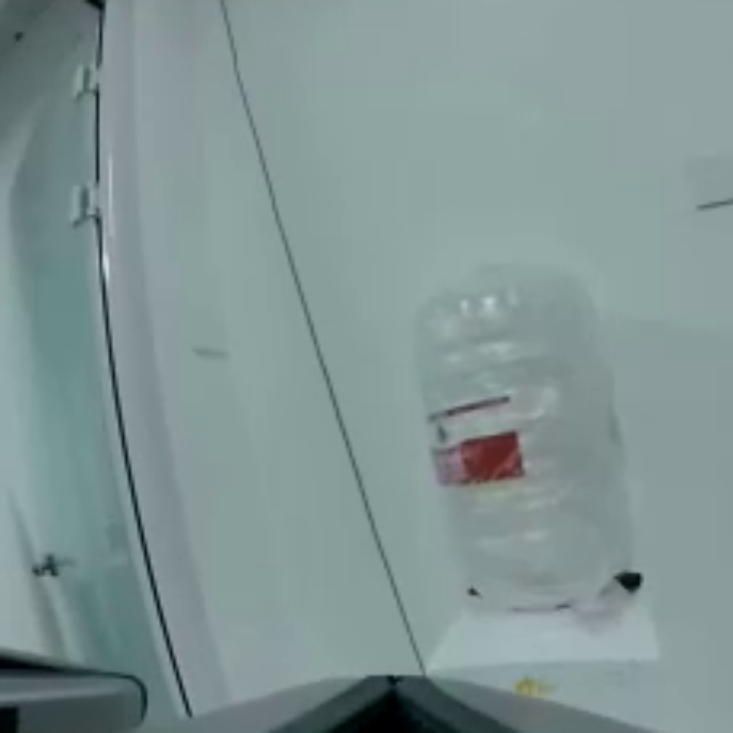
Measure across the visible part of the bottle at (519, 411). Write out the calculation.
Physical size ≈ 44.1 cm
Edge pixels: (496, 269), (553, 609)
Apparent size = sqrt((553 - 496)^2 + (609 - 269)^2) = 345 px
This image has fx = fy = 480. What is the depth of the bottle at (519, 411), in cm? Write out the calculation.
Distance = focal length * physical size / apparent size = 480 * 44.1 / 345 = 61.4 cm
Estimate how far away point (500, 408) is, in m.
0.574
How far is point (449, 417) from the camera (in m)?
0.620
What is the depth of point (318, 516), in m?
0.936
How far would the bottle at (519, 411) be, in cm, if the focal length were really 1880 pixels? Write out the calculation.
Distance = focal length * physical size / apparent size = 1880 * 44.1 / 345 = 240.3 cm
